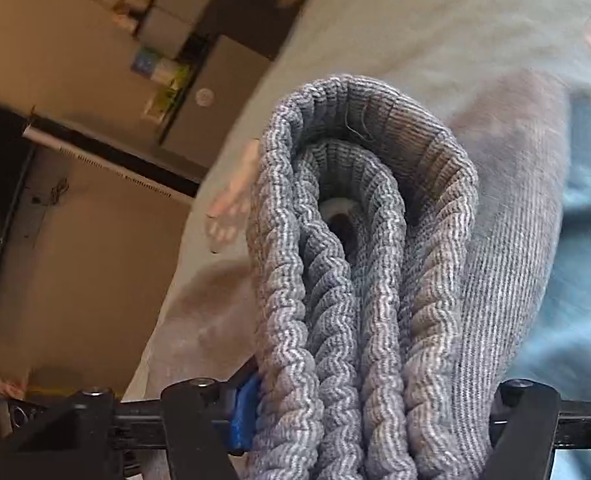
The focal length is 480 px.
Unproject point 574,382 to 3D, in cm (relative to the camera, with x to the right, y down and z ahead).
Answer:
(9.2, 4.8, 13.9)

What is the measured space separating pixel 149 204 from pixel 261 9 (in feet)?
2.93

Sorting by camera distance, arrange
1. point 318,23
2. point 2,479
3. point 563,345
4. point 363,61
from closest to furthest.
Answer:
1. point 2,479
2. point 563,345
3. point 363,61
4. point 318,23

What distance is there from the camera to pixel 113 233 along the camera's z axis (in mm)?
1941

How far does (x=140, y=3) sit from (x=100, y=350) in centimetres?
149.7

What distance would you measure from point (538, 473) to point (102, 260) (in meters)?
2.09

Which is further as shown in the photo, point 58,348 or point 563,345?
point 58,348

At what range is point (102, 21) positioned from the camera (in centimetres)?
162.0

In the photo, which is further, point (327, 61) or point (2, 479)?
point (327, 61)

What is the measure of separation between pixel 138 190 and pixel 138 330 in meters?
0.65

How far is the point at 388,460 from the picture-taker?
0.08 m

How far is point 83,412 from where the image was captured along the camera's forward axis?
0.277ft

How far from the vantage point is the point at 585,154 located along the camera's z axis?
0.17m

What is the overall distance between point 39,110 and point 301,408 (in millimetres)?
1949

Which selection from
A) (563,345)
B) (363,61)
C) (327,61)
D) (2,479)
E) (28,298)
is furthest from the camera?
(28,298)

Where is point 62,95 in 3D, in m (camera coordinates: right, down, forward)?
(-0.917, -0.555, 1.680)

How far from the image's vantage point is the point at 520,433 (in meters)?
0.07

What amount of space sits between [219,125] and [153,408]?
59.62 inches

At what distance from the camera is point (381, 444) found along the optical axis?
83mm

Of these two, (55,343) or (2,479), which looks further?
(55,343)

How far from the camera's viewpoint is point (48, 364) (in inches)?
80.50

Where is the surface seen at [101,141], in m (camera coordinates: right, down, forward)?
(-0.700, -0.349, 1.621)

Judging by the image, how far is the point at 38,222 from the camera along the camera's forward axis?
1836mm
